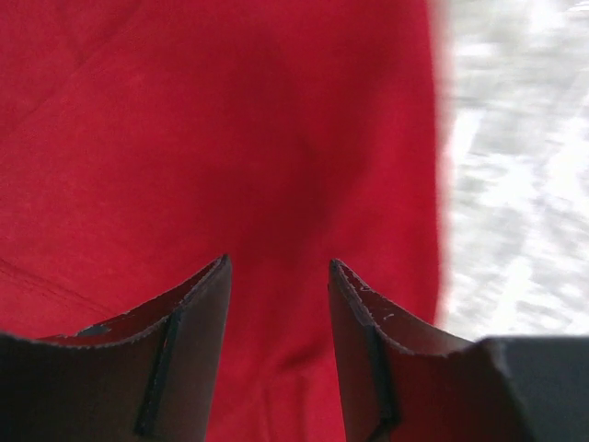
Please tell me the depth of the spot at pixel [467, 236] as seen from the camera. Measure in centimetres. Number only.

24.6

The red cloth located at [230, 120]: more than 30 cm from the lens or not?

no

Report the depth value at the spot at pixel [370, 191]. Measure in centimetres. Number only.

20.6

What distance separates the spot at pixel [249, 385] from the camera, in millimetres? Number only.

235

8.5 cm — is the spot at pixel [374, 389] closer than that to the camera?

yes

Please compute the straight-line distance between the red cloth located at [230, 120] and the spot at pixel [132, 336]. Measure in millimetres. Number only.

121

